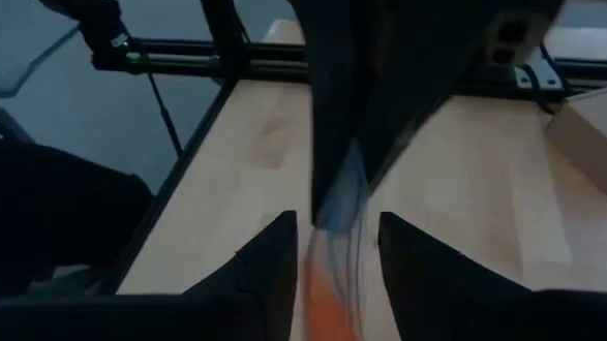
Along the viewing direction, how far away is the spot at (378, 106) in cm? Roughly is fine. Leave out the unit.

9

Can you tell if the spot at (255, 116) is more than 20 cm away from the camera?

Yes.

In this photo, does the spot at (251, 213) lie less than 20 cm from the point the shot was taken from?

No.

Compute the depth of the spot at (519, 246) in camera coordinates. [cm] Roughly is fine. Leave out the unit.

32

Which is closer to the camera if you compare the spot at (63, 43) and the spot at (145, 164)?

spot at (145, 164)

